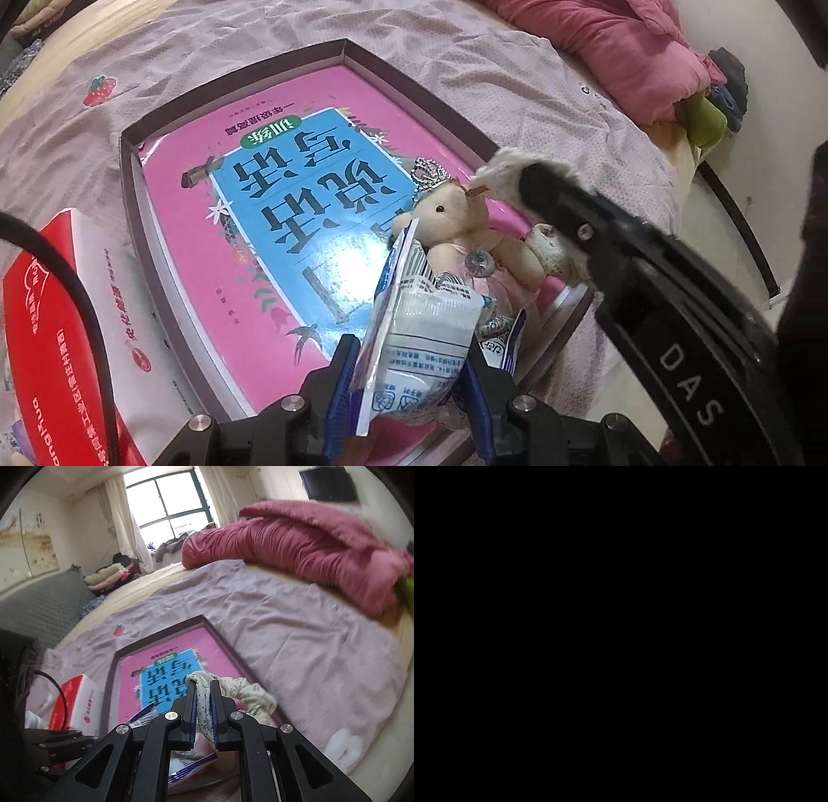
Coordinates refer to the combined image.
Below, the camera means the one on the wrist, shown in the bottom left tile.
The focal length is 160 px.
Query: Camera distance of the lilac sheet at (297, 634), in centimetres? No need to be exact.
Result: 24
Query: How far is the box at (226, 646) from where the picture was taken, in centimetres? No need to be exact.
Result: 27
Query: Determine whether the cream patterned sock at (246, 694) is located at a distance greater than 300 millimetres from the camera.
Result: no
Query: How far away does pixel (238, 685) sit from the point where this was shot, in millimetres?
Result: 155
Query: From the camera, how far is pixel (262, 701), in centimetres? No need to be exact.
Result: 14
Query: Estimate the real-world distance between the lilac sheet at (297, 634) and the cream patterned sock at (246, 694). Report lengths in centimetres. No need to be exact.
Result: 17
